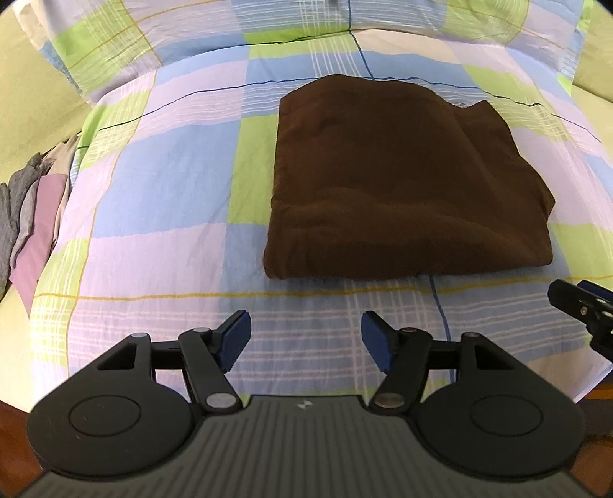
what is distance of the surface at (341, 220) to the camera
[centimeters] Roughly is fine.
Roughly 21 cm.
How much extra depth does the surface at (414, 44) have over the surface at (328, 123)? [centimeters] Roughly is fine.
Roughly 10 cm.
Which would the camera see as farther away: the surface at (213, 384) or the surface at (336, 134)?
The surface at (336, 134).
